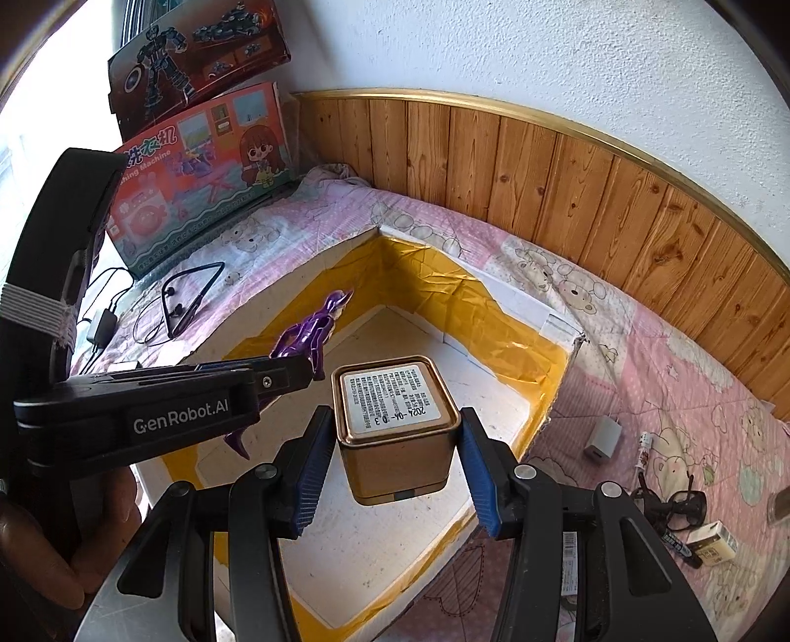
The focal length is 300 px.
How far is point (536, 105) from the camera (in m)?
0.315
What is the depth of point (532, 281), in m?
0.422
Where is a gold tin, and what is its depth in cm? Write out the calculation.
Location: (396, 413)
Edges: (338, 438), (460, 420)
Apparent size = √((460 - 338)² + (438 - 420)²) = 123 px
Real size ≈ 4.5 cm
Distance = focal length × real size / apparent size = 300 × 4.5 / 123 = 11.0 cm
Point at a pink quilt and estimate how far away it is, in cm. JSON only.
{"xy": [640, 373], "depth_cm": 30.3}
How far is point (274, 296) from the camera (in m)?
0.250
